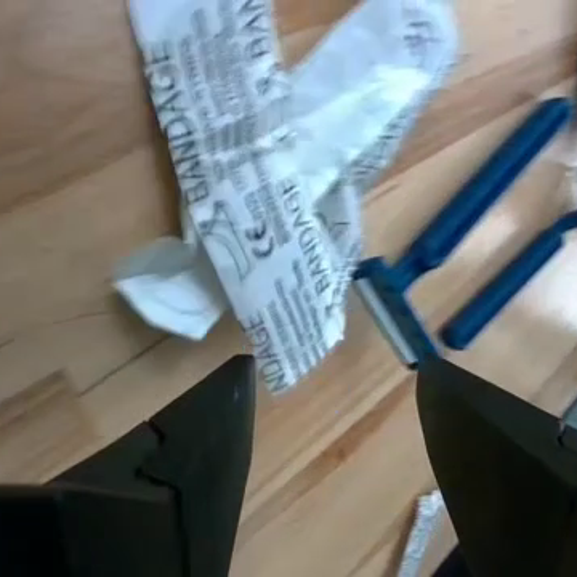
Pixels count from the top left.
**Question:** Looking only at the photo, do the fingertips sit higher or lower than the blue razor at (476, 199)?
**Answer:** Lower

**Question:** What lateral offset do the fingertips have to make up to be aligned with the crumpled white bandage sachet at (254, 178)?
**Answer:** 16 millimeters left

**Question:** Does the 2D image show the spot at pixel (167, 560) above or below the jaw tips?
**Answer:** Below

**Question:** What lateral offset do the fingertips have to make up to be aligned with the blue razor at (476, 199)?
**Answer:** 49 millimeters right

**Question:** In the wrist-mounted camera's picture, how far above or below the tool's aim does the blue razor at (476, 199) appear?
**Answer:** 28 millimeters up

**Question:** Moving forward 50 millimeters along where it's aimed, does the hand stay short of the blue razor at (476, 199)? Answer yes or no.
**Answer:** Yes

